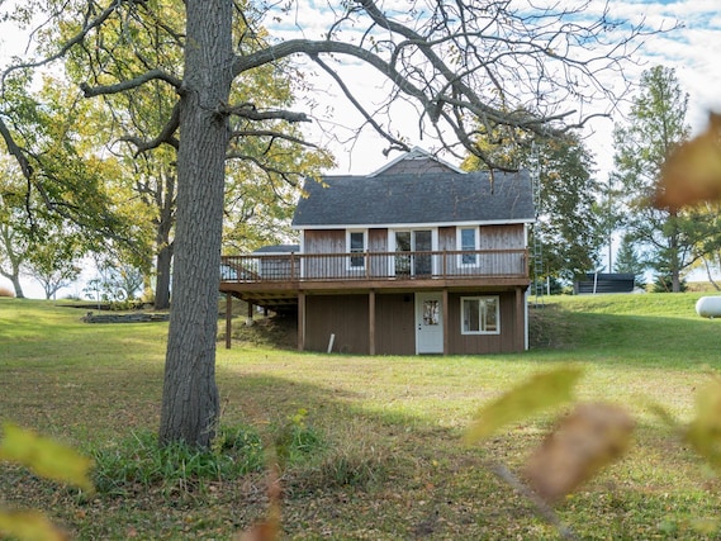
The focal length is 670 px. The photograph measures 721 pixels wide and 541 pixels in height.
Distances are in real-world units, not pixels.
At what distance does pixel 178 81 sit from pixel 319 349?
16.0m

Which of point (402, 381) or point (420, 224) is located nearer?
point (402, 381)

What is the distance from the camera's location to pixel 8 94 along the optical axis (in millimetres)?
10523

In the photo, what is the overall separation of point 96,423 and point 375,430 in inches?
142

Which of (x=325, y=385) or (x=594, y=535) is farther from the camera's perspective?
(x=325, y=385)

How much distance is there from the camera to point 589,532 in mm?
4585

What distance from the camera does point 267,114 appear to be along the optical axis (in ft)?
21.6

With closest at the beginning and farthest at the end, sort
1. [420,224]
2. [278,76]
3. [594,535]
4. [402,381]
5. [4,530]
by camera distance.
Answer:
1. [4,530]
2. [594,535]
3. [278,76]
4. [402,381]
5. [420,224]

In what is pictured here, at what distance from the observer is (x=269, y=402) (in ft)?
33.5

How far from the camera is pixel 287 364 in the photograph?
16271 mm

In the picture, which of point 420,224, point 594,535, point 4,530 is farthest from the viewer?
point 420,224

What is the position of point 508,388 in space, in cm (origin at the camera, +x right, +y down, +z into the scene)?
(8, 6, 36)

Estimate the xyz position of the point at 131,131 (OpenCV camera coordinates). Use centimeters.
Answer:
(-493, -300, 1452)

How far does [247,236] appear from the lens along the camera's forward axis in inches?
1142

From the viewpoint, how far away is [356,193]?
23.4m

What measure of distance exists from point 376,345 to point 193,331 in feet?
51.6

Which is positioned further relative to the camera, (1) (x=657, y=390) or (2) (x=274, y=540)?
(1) (x=657, y=390)

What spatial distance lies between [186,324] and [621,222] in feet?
18.9

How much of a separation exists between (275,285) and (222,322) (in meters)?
5.90

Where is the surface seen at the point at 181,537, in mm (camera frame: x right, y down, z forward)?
(-1244, 1862, 4703)

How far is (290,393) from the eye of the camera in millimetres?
11152

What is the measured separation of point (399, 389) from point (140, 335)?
1440 centimetres

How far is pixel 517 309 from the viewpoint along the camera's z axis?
19.7m
